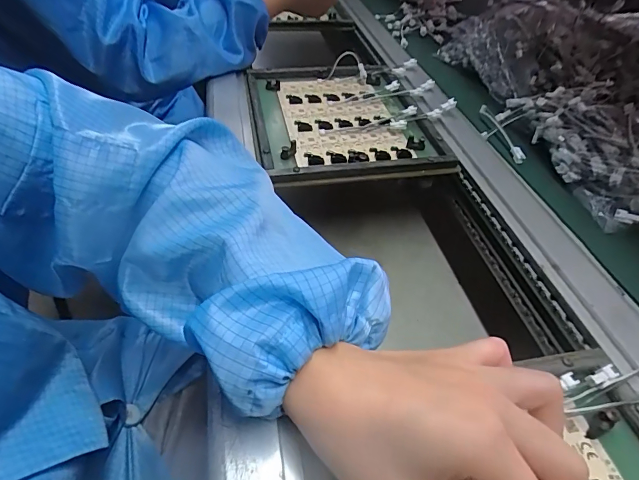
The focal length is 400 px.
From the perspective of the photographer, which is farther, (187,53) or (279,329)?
(187,53)

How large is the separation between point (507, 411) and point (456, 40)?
23.16 inches

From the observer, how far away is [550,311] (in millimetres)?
308

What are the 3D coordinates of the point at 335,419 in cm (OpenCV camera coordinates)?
(0.7, 8.1, 17.9)

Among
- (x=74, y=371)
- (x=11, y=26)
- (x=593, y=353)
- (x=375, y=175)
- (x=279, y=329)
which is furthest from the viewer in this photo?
(x=11, y=26)

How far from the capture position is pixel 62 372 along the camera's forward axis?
0.29 meters

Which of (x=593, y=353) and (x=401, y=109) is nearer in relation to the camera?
(x=593, y=353)

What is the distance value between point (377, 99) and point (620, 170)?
0.28 meters

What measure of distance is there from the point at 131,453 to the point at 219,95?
1.276 ft

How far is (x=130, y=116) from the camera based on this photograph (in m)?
0.28

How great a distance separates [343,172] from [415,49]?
38.8cm

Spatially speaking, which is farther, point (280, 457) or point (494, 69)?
point (494, 69)

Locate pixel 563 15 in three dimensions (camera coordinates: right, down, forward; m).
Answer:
(0.327, -0.300, 0.530)

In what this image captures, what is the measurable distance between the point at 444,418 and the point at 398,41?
670mm

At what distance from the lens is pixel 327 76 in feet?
1.82

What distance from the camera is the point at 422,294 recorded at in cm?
44.6

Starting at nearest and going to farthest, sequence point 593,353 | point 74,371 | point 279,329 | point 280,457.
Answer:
point 279,329, point 280,457, point 593,353, point 74,371

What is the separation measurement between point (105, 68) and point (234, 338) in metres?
0.42

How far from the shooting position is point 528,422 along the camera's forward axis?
0.567ft

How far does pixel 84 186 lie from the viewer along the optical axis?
0.778 ft

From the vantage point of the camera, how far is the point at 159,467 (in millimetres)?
387

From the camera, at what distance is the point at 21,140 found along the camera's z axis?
0.22 metres

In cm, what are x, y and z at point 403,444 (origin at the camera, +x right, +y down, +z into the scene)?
(3.5, 8.6, 16.6)
